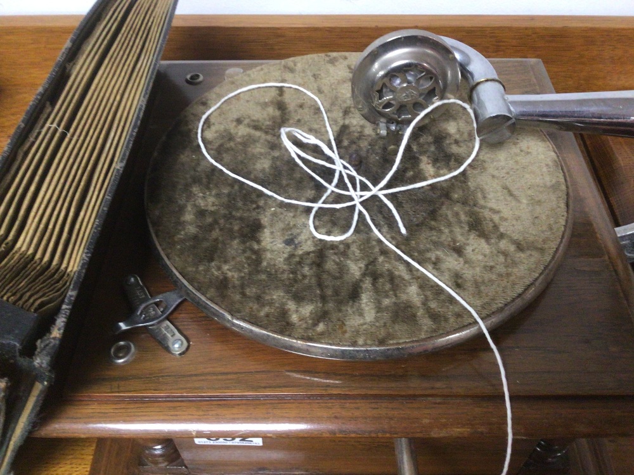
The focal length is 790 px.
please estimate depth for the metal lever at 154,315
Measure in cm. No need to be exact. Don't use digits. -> Forty-six centimetres
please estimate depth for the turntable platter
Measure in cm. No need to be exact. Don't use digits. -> Forty-five centimetres
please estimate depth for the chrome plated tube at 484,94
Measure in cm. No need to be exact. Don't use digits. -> Forty-nine centimetres
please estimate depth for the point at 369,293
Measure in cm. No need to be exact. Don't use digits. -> Forty-four centimetres
